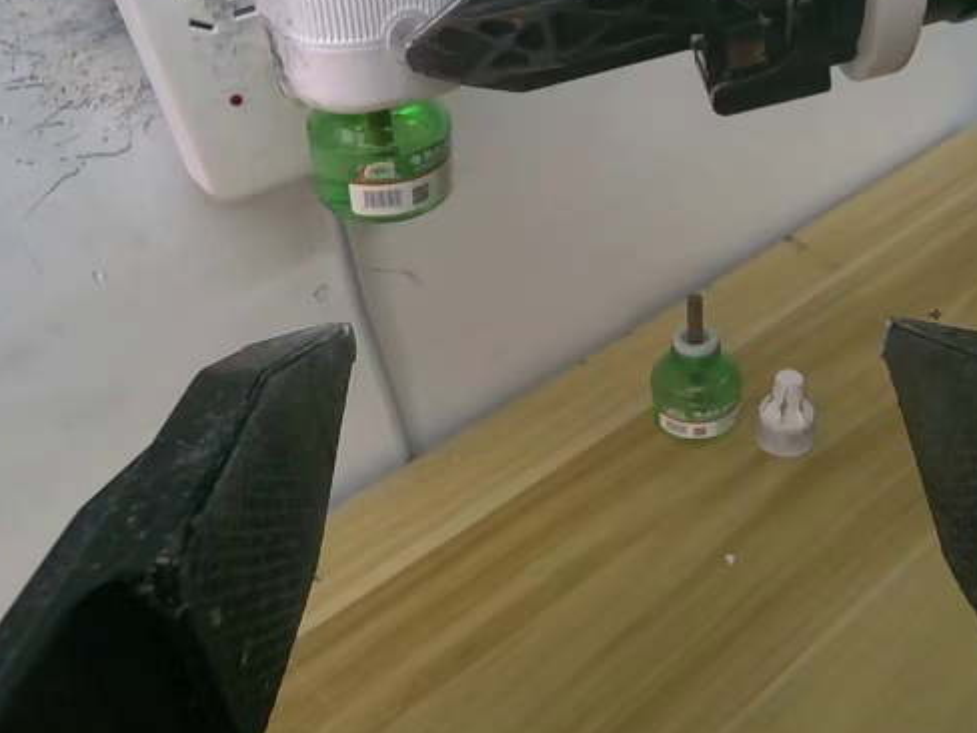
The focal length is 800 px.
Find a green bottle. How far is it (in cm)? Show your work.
Pixel: (381, 165)
Edge pixels: (315, 169), (449, 158)
Size in the image = √((449 − 315)² + (169 − 158)²) = 134 px
True size ≈ 3.7 cm
Depth = focal length × true size / size in the image = 800 × 3.7 / 134 = 22.1 cm
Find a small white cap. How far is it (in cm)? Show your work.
Pixel: (785, 429)
Edge pixels: (786, 371), (786, 457)
Size in the image = 457 − 371 = 86 px
True size ≈ 4.1 cm
Depth = focal length × true size / size in the image = 800 × 4.1 / 86 = 38.1 cm
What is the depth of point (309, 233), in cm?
34.1
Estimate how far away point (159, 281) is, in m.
0.306
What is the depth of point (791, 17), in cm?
17.0
